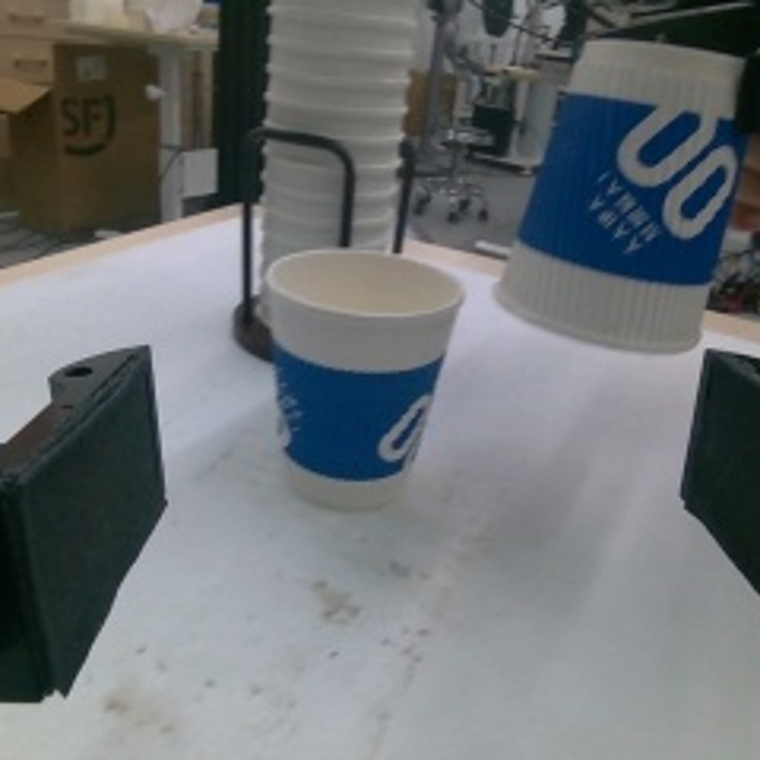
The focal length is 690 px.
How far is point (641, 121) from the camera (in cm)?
21.0
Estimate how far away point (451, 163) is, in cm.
380.2
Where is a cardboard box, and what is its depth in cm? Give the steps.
Position in the image: (83, 128)
Opposite edges: (68, 45), (68, 229)
Apparent span = 229 − 45 = 184 px
Real span ≈ 62.8 cm
Distance = focal length × real span / apparent span = 690 × 62.8 / 184 = 235.5 cm
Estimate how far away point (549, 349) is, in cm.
47.0
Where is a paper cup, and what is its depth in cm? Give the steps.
Position in the image: (615, 251)
Opposite edges: (591, 340), (666, 46)
Apparent span = √((666 − 591)² + (340 − 46)²) = 303 px
Real span ≈ 9.2 cm
Distance = focal length × real span / apparent span = 690 × 9.2 / 303 = 21.0 cm
